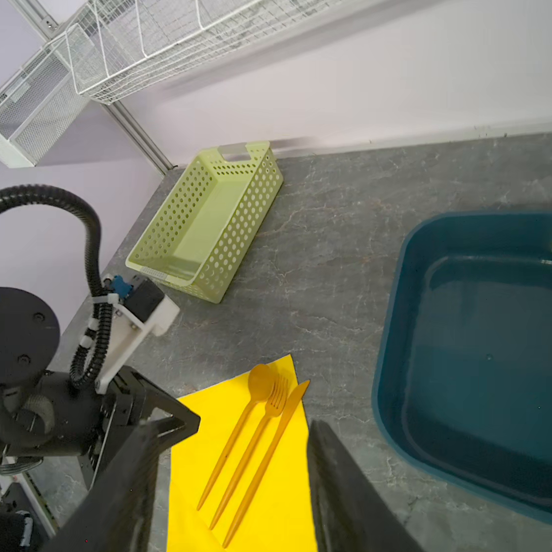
viewer distance to the yellow paper napkin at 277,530 ... 346 millimetres
distance from fingertips to the fork at 277,401 ... 349 millimetres
the yellow paper napkin side-to-side offset from the gripper axis ... right 49 millimetres
EE-frame vertical error the yellow paper napkin ... down 312 millimetres
